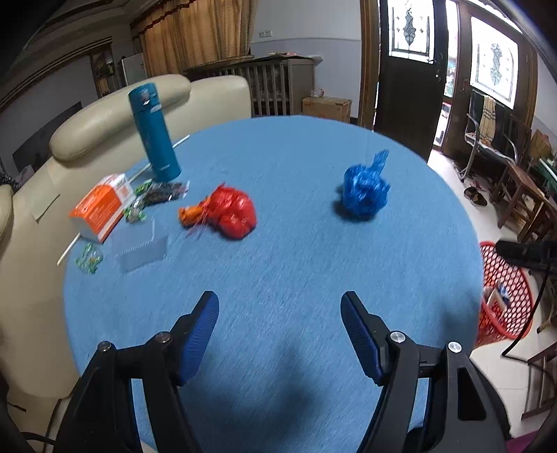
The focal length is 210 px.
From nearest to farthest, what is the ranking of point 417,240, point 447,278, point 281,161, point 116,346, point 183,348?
point 183,348 < point 116,346 < point 447,278 < point 417,240 < point 281,161

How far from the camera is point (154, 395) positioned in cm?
4.3

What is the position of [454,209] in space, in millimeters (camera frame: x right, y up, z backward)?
(347, 57, -311)

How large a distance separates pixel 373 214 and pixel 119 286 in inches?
15.55

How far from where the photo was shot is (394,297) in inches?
8.41

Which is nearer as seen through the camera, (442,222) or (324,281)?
(324,281)

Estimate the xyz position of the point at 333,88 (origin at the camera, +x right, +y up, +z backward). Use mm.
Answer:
(659, 1785, -2021)

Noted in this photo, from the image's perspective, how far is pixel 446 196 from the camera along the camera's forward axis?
33.9 centimetres

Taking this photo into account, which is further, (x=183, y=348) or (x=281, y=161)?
(x=281, y=161)

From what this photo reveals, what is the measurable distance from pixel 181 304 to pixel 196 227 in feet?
0.433

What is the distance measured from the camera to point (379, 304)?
21.1 centimetres

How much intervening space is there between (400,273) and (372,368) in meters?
0.207

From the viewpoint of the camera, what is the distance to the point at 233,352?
19.2cm

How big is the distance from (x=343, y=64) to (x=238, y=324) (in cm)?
268.8

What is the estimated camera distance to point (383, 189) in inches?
10.71

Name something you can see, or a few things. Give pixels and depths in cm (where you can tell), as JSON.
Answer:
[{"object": "teal flask", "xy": [153, 132], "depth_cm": 33.7}, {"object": "orange box", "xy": [101, 208], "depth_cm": 29.4}, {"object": "crumpled red plastic bag", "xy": [233, 214], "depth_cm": 27.8}, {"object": "crumpled blue plastic bag", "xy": [364, 192], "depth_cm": 27.8}, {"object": "cream leather sofa", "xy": [104, 115]}, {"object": "dark wrapper", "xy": [163, 192], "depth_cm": 37.6}]

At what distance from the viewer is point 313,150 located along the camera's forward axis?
473 millimetres

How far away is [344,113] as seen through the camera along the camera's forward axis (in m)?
1.921
